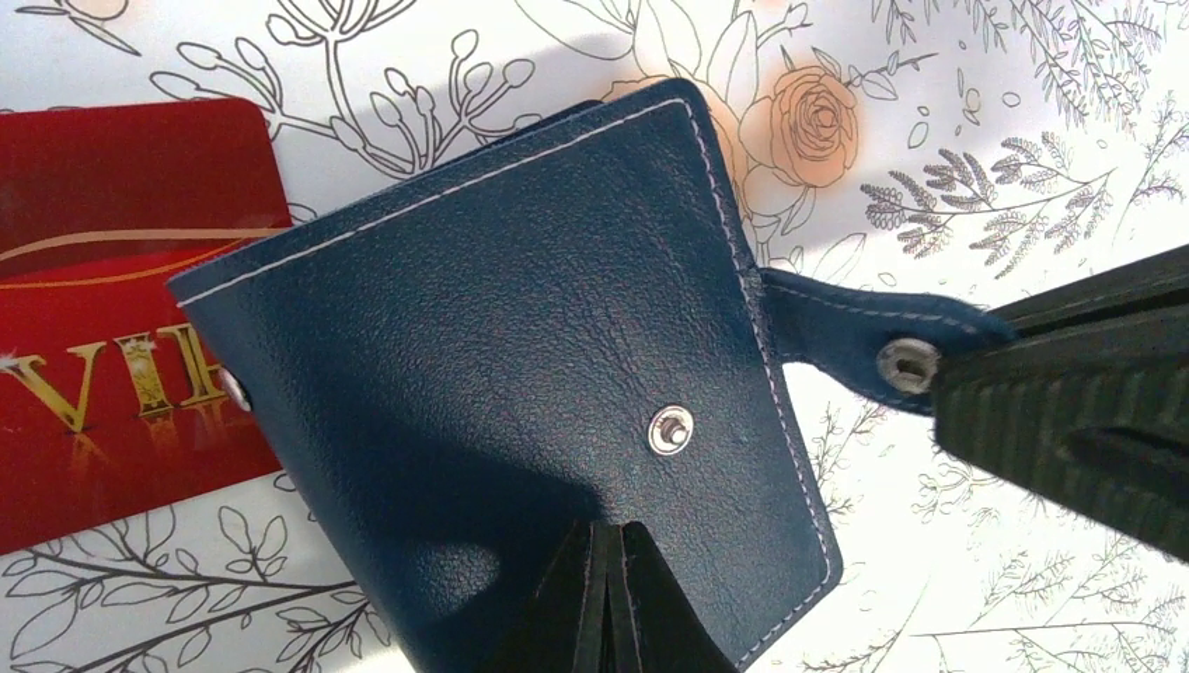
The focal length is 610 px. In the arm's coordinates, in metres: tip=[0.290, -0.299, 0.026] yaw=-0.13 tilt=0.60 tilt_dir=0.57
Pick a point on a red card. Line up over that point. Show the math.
Red card: at (138, 182)
Going straight down, the gripper lands at: (561, 515)
Offset right in the image ≈ -0.061 m
Offset up in the image ≈ 0.057 m
Image right, in the arm's axes = (cos(yaw), sin(yaw)) = (cos(-0.13), sin(-0.13)) = (0.992, -0.130)
Image up, in the arm's axes = (-sin(yaw), cos(yaw)) = (0.130, 0.992)
Move = offset right × image right + offset up × image up = -0.061 × (0.992, -0.130) + 0.057 × (0.130, 0.992) = (-0.053, 0.064) m
Goal = tip + move = (0.290, -0.299) + (-0.053, 0.064) = (0.237, -0.235) m
Distance to move = √((-0.053)² + 0.064²) = 0.083 m
Lined up before moving (within 0.02 m)? 0.083 ≥ 0.02, so no
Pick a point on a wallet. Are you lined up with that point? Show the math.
Wallet: at (505, 342)
Going straight down, the gripper lands at: (561, 515)
Offset right in the image ≈ -0.016 m
Offset up in the image ≈ 0.034 m
Image right, in the arm's axes = (cos(yaw), sin(yaw)) = (cos(-0.13), sin(-0.13)) = (0.992, -0.130)
Image up, in the arm's axes = (-sin(yaw), cos(yaw)) = (0.130, 0.992)
Move = offset right × image right + offset up × image up = -0.016 × (0.992, -0.130) + 0.034 × (0.130, 0.992) = (-0.011, 0.036) m
Goal = tip + move = (0.290, -0.299) + (-0.011, 0.036) = (0.279, -0.263) m
Distance to move = √((-0.011)² + 0.036²) = 0.038 m
Lined up (within 0.02 m)? 0.038 ≥ 0.02, so no
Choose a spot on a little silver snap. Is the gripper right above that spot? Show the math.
Little silver snap: at (233, 389)
Going straight down, the gripper lands at: (561, 515)
Offset right in the image ≈ -0.050 m
Offset up in the image ≈ 0.030 m
Image right, in the arm's axes = (cos(yaw), sin(yaw)) = (cos(-0.13), sin(-0.13)) = (0.992, -0.130)
Image up, in the arm's axes = (-sin(yaw), cos(yaw)) = (0.130, 0.992)
Move = offset right × image right + offset up × image up = -0.050 × (0.992, -0.130) + 0.030 × (0.130, 0.992) = (-0.046, 0.036) m
Goal = tip + move = (0.290, -0.299) + (-0.046, 0.036) = (0.244, -0.263) m
Distance to move = √((-0.046)² + 0.036²) = 0.058 m
Lined up (within 0.02 m)? 0.058 ≥ 0.02, so no
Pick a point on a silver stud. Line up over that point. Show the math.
Silver stud: at (670, 428)
Going straight down, the gripper lands at: (561, 515)
Offset right in the image ≈ 0.013 m
Offset up in the image ≈ 0.019 m
Image right, in the arm's axes = (cos(yaw), sin(yaw)) = (cos(-0.13), sin(-0.13)) = (0.992, -0.130)
Image up, in the arm's axes = (-sin(yaw), cos(yaw)) = (0.130, 0.992)
Move = offset right × image right + offset up × image up = 0.013 × (0.992, -0.130) + 0.019 × (0.130, 0.992) = (0.015, 0.017) m
Goal = tip + move = (0.290, -0.299) + (0.015, 0.017) = (0.305, -0.282) m
Distance to move = √(0.015² + 0.017²) = 0.023 m
Lined up before moving (within 0.02 m)? 0.023 ≥ 0.02, so no
